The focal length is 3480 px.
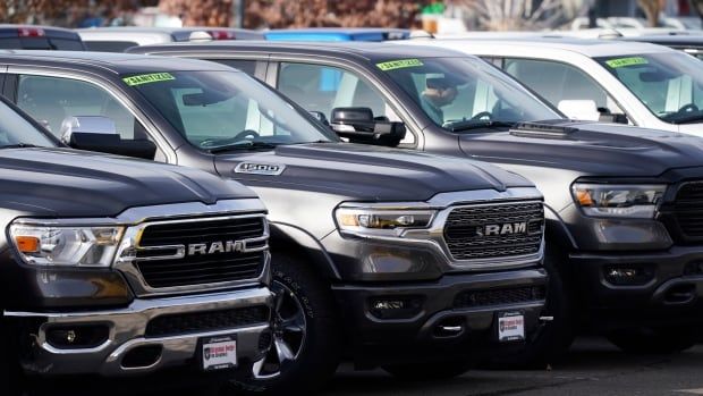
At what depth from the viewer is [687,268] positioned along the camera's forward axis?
21.3 metres

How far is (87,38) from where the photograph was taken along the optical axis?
38562mm

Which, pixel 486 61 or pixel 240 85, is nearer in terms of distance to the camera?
pixel 240 85

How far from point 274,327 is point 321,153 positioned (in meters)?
1.92

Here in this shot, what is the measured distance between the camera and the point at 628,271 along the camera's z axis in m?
21.1

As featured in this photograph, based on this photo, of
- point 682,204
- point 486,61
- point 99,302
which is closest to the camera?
point 99,302

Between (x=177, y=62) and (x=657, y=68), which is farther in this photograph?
(x=657, y=68)

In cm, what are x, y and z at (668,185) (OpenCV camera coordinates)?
(195, -8, 2137)

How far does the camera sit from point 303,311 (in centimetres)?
1814

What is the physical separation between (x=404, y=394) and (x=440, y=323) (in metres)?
1.48

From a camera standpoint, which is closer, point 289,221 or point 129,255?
point 129,255

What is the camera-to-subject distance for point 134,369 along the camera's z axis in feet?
48.5

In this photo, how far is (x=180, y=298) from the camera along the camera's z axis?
1519 centimetres

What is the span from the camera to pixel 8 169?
614 inches

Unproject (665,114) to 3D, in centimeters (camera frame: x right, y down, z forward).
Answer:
(249, -67, 2764)

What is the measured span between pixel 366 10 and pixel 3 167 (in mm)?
54044

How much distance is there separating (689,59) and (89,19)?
41618 mm

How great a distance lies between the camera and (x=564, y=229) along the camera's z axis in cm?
2123

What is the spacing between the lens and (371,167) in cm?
1909

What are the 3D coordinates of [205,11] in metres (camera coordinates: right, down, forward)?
(-2.83, -3.61, 67.62)

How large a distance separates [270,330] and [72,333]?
203cm

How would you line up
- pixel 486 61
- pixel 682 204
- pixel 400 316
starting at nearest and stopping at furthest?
pixel 400 316 → pixel 682 204 → pixel 486 61

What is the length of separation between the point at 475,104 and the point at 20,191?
8827mm
